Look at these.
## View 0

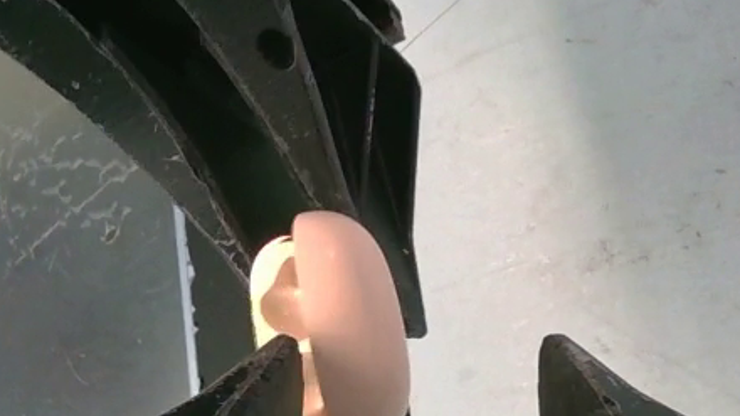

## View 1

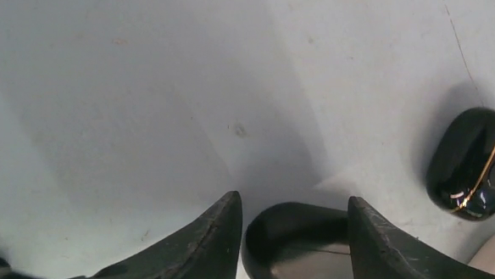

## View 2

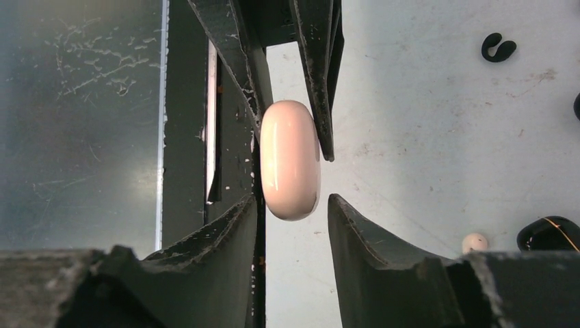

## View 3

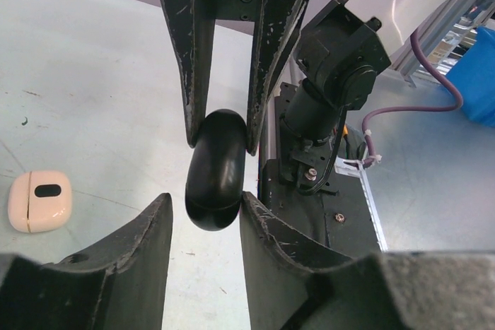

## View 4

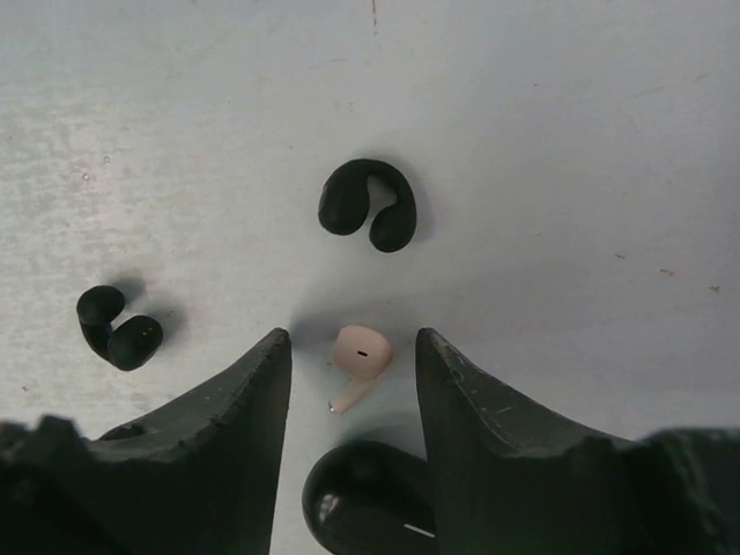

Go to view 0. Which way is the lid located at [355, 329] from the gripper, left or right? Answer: Left, as far as I can tell.
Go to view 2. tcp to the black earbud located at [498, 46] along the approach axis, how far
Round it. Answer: I'd say 17 cm.
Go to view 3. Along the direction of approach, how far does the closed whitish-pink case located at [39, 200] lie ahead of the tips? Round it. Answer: I'd say 4 cm.
